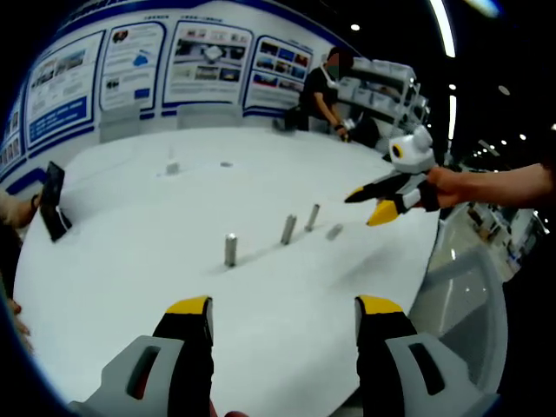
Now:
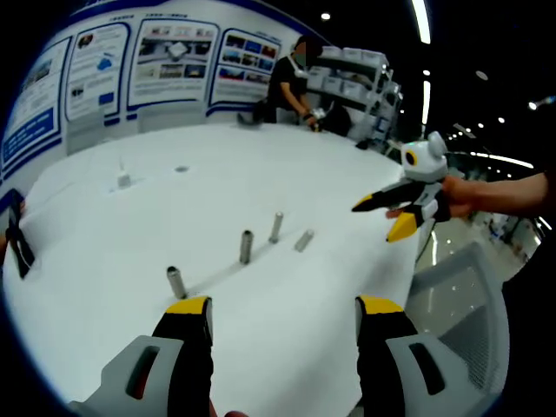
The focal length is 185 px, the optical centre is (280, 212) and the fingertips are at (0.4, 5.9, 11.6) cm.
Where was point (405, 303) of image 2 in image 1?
[413, 300]
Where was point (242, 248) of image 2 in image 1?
[285, 230]
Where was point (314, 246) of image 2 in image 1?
[342, 238]
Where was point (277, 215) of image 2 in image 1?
[316, 204]
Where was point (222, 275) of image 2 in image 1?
[267, 251]
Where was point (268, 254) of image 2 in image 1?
[304, 240]
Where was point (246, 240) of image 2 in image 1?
[289, 223]
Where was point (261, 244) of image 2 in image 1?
[299, 230]
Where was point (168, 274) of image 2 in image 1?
[226, 241]
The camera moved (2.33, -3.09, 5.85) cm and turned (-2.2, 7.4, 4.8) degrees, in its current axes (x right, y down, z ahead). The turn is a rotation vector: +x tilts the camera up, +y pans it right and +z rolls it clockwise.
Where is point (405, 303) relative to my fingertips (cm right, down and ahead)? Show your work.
In image 1: (413, 300)
Lens distortion: too large to triangulate
Depth ≈ 24.1 cm
Right of the camera ≈ 21.9 cm
Down from the camera ≈ 16.0 cm
From the fingertips = (right, down, depth) - fingertips = (21.9, 16.0, 24.1) - (0.4, 5.9, 11.6) = (21.5, 10.1, 12.5) cm
Is that point where the fingertips would close? no
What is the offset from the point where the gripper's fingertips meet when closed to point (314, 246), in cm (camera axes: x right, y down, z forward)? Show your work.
In image 1: (342, 238)
Lens distortion: small
With the camera's turn undone = (342, 238) rotated by (2.2, -7.4, -4.8) degrees = (318, 226)
Shift in y = 226 - 246 = -20 px
Pixels from centre = 226 - 212 = 14 px
Depth = (focal length · move down - pixels from centre · move ahead) / shift = (185 · (-3.09) - 14 · 5.85) / (-20) = (-571.65 - 81.9) / (-20) = -653.55 / (-20) = 32.7 cm
Right of the camera ≈ 6.2 cm
Down from the camera ≈ 6.1 cm
From the fingertips = (right, down, depth) - fingertips = (6.2, 6.1, 32.7) - (0.4, 5.9, 11.6) = (5.8, 0.2, 21.1) cm
Is that point where the fingertips would close? no
